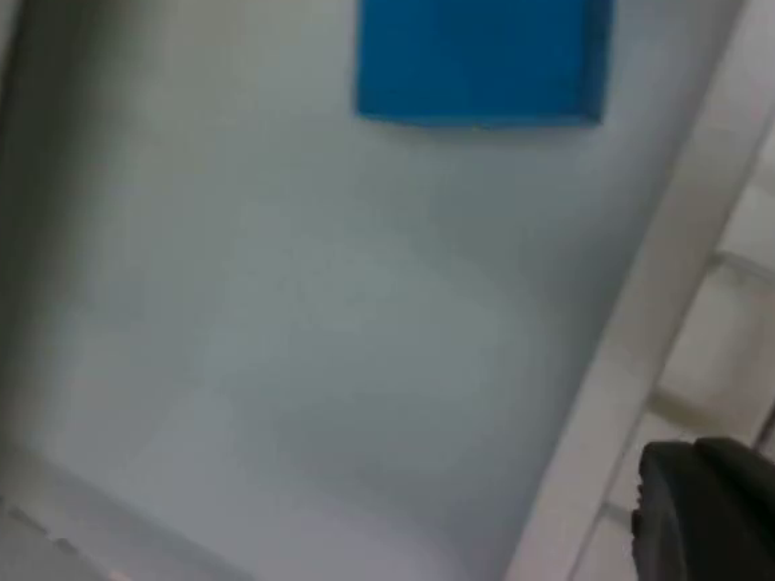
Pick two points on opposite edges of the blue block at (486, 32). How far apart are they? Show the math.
Physical span ≈ 5.9 cm
Edges: (360, 32), (608, 32)
Apparent span = 608 - 360 = 248 px
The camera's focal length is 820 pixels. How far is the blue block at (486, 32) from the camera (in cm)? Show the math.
Depth = focal length * physical span / apparent span = 820 * 5.9 / 248 = 19.5 cm
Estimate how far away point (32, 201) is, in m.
0.329
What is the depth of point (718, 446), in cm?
11.5
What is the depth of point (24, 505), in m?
0.344
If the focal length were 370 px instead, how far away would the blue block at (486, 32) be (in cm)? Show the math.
Depth = focal length * physical span / apparent span = 370 * 5.9 / 248 = 8.8 cm
